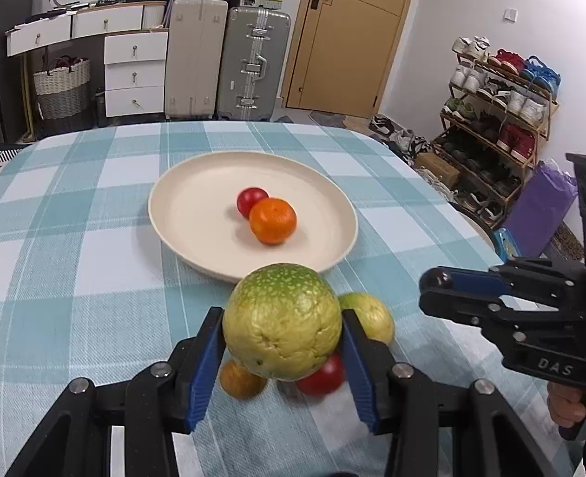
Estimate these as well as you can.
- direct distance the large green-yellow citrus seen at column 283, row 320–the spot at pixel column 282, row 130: 50.8 centimetres
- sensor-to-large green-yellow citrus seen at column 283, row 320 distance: 10.1 centimetres
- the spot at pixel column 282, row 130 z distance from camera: 54.5 centimetres
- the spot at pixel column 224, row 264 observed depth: 25.6 centimetres
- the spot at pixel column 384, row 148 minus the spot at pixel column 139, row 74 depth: -67.2 centimetres
